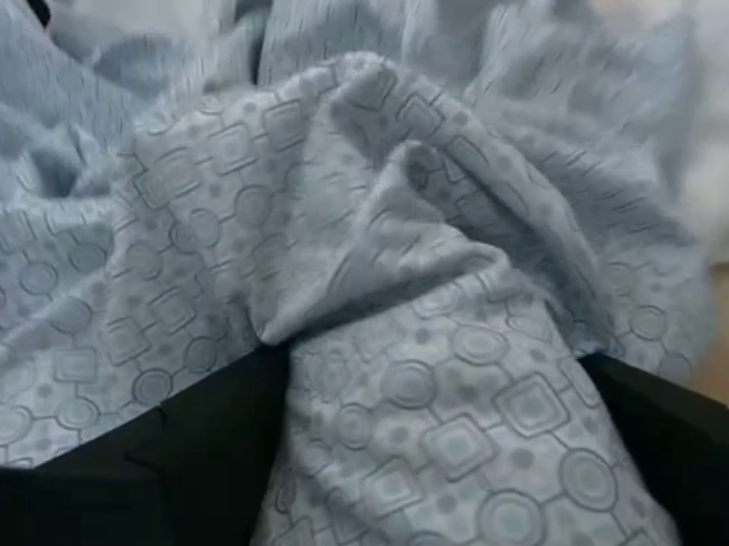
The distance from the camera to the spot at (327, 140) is 107 millimeters.
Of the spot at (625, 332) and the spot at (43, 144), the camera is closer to the spot at (625, 332).
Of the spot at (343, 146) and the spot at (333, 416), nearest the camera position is the spot at (333, 416).
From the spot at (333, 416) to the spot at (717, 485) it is 55 millimeters.
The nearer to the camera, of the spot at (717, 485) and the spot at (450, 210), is the spot at (717, 485).
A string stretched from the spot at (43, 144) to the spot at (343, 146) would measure 113 millimeters.
